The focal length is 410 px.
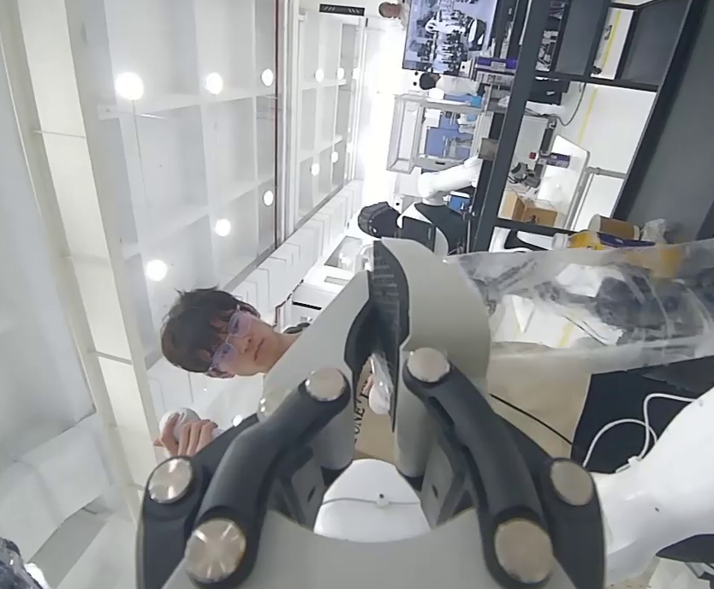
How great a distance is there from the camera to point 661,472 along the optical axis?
373 mm

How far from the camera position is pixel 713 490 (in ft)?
1.070

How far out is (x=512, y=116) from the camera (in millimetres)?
559

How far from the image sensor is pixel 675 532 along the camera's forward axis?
36.9cm

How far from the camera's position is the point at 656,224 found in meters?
0.676

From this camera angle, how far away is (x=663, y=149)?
2.377ft

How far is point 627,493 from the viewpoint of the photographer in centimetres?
40.2

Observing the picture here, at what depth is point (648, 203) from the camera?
0.750 m

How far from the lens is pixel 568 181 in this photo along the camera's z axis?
1608mm
